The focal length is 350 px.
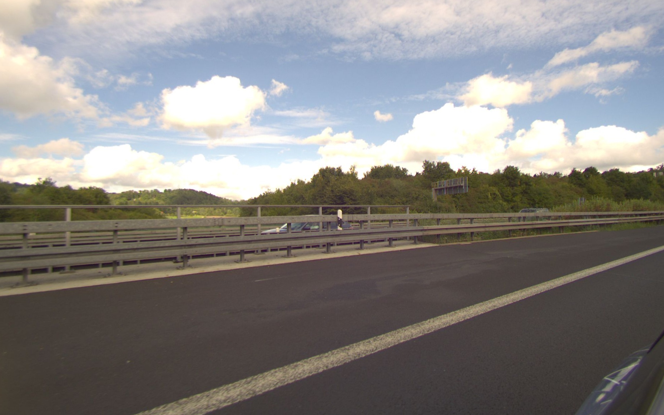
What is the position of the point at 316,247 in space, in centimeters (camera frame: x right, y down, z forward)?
(-49, 119, 1099)

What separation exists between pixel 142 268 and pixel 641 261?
12077mm

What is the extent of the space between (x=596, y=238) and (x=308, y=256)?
44.3 ft

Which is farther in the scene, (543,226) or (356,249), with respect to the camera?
(543,226)

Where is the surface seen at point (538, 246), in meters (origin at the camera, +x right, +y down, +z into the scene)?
(7.08, 1.29, 12.22)

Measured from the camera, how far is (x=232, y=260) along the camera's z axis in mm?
8572

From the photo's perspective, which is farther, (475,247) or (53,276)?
(475,247)

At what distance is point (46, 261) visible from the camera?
19.6 feet

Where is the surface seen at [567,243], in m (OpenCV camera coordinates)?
(8.78, 1.29, 13.29)

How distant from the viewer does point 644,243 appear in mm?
13625

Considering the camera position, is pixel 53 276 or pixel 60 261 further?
pixel 53 276

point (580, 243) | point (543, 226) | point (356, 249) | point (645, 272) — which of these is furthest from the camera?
point (543, 226)

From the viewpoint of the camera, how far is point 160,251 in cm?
706

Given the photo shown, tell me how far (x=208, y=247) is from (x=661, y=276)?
9399 millimetres

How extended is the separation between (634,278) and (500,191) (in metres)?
78.2

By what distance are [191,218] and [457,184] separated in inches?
2285

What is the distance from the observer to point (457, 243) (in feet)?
43.1

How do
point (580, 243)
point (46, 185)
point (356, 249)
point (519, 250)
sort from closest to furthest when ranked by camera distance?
point (356, 249) < point (519, 250) < point (580, 243) < point (46, 185)

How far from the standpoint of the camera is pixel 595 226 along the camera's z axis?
72.5 ft

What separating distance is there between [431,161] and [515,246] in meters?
70.1

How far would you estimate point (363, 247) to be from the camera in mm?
10939

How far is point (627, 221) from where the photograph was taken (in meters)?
24.1

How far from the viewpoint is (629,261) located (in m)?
9.17
